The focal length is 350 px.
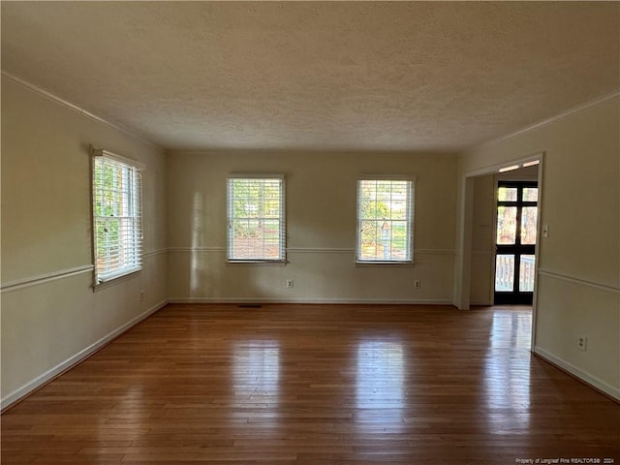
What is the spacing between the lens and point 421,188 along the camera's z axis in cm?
554

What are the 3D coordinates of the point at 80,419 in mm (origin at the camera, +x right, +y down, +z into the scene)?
(-1589, 1300, 2410)

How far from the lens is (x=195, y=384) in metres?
2.93

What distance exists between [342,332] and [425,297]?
203 cm

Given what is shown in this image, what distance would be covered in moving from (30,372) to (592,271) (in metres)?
4.69

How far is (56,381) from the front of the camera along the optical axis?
2943mm

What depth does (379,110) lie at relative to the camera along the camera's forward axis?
3211 millimetres

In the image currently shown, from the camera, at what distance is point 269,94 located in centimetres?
281

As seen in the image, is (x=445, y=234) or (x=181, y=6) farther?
(x=445, y=234)

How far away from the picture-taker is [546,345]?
3506mm

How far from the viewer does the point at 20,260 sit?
2609mm

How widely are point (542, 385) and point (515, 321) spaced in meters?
2.08

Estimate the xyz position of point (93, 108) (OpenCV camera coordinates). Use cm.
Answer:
(-203, -117, 327)

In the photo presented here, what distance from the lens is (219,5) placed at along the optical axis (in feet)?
5.37

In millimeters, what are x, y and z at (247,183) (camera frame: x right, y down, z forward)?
(-987, -773, 5488)

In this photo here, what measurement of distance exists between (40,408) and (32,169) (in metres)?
1.80

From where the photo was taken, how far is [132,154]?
4.32m

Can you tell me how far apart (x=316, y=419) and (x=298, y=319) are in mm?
2389

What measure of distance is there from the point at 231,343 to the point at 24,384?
1.77 metres

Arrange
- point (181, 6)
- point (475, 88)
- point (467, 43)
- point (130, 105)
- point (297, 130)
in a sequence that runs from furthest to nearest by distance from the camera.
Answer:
point (297, 130) → point (130, 105) → point (475, 88) → point (467, 43) → point (181, 6)

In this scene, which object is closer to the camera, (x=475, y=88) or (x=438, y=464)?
(x=438, y=464)

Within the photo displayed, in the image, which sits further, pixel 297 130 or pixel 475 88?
pixel 297 130

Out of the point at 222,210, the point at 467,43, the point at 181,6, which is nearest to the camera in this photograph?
the point at 181,6
